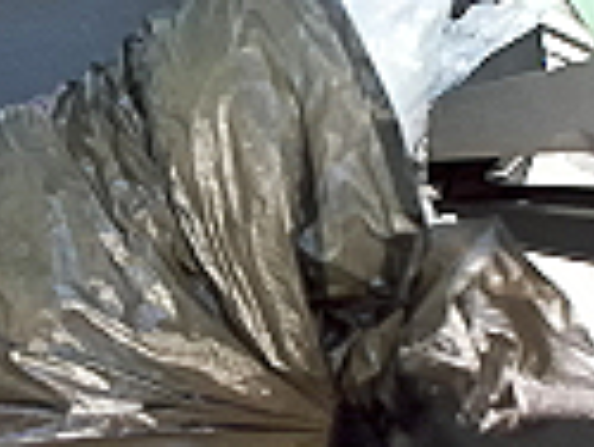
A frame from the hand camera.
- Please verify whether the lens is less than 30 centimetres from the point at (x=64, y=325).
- yes
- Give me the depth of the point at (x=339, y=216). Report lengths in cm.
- 12.1 centimetres
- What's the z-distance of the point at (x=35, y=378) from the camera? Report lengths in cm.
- 12.6 centimetres
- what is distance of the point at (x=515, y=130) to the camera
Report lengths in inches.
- 8.4 inches
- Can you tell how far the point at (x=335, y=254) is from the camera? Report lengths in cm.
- 12.2 centimetres
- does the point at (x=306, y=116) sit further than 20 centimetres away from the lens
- no
